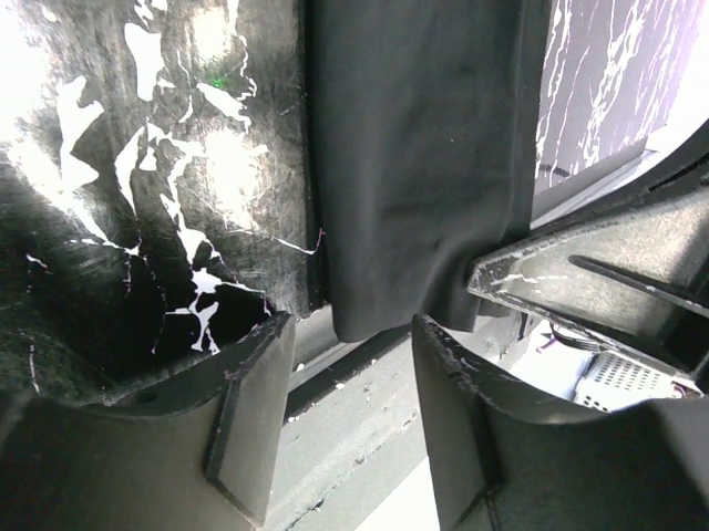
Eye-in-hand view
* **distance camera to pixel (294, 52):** 11.7 centimetres
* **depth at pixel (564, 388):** 62.0 centimetres
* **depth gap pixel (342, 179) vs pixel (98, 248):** 4.2 centimetres
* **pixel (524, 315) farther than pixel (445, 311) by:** 13.7 centimetres
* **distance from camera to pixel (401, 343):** 22.0 centimetres
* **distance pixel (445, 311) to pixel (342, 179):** 8.8 centimetres
